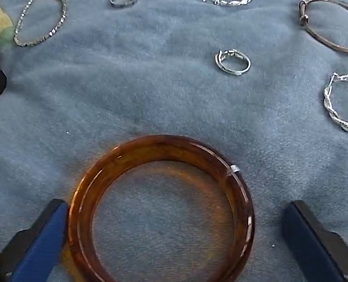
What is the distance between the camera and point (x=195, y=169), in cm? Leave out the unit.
12.1
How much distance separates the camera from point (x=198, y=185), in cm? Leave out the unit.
11.7
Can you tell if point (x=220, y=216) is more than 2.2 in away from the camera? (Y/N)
Y
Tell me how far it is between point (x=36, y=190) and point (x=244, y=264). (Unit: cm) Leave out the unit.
9.5
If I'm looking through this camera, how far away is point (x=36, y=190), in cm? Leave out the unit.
11.8
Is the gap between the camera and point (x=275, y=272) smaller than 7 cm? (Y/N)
N
